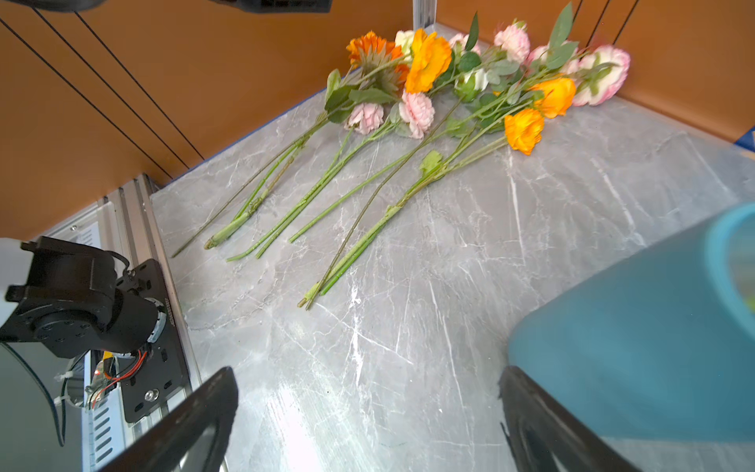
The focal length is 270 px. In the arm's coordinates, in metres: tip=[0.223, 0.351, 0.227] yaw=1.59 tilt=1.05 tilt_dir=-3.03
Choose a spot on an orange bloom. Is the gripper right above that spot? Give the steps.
Orange bloom: at (525, 125)
Where the gripper would land: (399, 401)
Error right in the picture ≈ 0.202 m
Error up in the picture ≈ 0.307 m
Picture right, in the arm's axes = (cos(yaw), sin(yaw)) = (cos(1.59), sin(1.59)) = (-0.019, 1.000)
Picture up, in the arm's axes = (-sin(yaw), cos(yaw)) = (-1.000, -0.019)
Move = error right · picture right + error up · picture up = 0.202 · (-0.019, 1.000) + 0.307 · (-1.000, -0.019) = (-0.311, 0.196) m
New position = tip + move = (0.223, 0.351) + (-0.311, 0.196) = (-0.088, 0.547) m
Length of the move = √((-0.311)² + 0.196²) = 0.368 m
Lined up (within 0.02 m)? 0.368 ≥ 0.02, so no
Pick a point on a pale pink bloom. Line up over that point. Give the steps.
Pale pink bloom: at (415, 107)
Where the gripper would land: (399, 401)
Error right in the picture ≈ 0.054 m
Error up in the picture ≈ 0.367 m
Picture right, in the arm's axes = (cos(yaw), sin(yaw)) = (cos(1.59), sin(1.59)) = (-0.019, 1.000)
Picture up, in the arm's axes = (-sin(yaw), cos(yaw)) = (-1.000, -0.019)
Move = error right · picture right + error up · picture up = 0.054 · (-0.019, 1.000) + 0.367 · (-1.000, -0.019) = (-0.368, 0.047) m
New position = tip + move = (0.223, 0.351) + (-0.368, 0.047) = (-0.145, 0.398) m
Length of the move = √((-0.368)² + 0.047²) = 0.371 m
Lined up to begin with (within 0.02 m)? 0.371 ≥ 0.02, so no
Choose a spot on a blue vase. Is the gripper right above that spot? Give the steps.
Blue vase: at (638, 348)
Where the gripper would land: (399, 401)
Error right in the picture ≈ 0.119 m
Error up in the picture ≈ 0.013 m
Picture right, in the arm's axes = (cos(yaw), sin(yaw)) = (cos(1.59), sin(1.59)) = (-0.019, 1.000)
Picture up, in the arm's axes = (-sin(yaw), cos(yaw)) = (-1.000, -0.019)
Move = error right · picture right + error up · picture up = 0.119 · (-0.019, 1.000) + 0.013 · (-1.000, -0.019) = (-0.015, 0.119) m
New position = tip + move = (0.223, 0.351) + (-0.015, 0.119) = (0.208, 0.470) m
Length of the move = √((-0.015)² + 0.119²) = 0.120 m
Lined up (within 0.02 m)? 0.120 ≥ 0.02, so no
